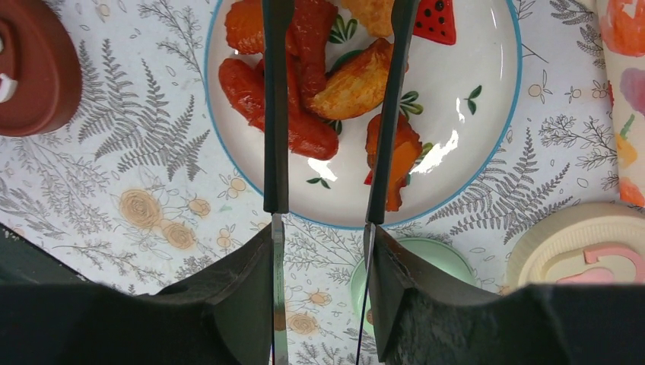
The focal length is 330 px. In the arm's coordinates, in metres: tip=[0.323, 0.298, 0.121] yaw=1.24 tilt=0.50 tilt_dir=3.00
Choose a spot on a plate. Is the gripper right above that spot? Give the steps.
Plate: pixel (460, 91)
Going straight down, the gripper lands at: (339, 157)
Error right in the picture ~ 0.081 m
Error up in the picture ~ 0.049 m
Picture right, in the arm's axes = (cos(yaw), sin(yaw)) = (cos(1.24), sin(1.24)) = (0.325, 0.946)
Picture up, in the arm's axes = (-sin(yaw), cos(yaw)) = (-0.946, 0.325)
Move = error right * picture right + error up * picture up = 0.081 * (0.325, 0.946) + 0.049 * (-0.946, 0.325) = (-0.020, 0.093) m
Goal = tip + move = (0.323, 0.298) + (-0.020, 0.093) = (0.303, 0.391) m
Distance to move = sqrt((-0.020)**2 + 0.093**2) = 0.095 m
Lined up (within 0.02 m)? 0.095 >= 0.02, so no
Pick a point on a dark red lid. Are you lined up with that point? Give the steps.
Dark red lid: pixel (39, 60)
Going straight down, the gripper lands at: (339, 157)
Error right in the picture ~ -0.216 m
Error up in the picture ~ 0.070 m
Picture right, in the arm's axes = (cos(yaw), sin(yaw)) = (cos(1.24), sin(1.24)) = (0.325, 0.946)
Picture up, in the arm's axes = (-sin(yaw), cos(yaw)) = (-0.946, 0.325)
Move = error right * picture right + error up * picture up = -0.216 * (0.325, 0.946) + 0.070 * (-0.946, 0.325) = (-0.136, -0.182) m
Goal = tip + move = (0.323, 0.298) + (-0.136, -0.182) = (0.187, 0.116) m
Distance to move = sqrt((-0.136)**2 + (-0.182)**2) = 0.227 m
Lined up (within 0.02 m)? 0.227 >= 0.02, so no
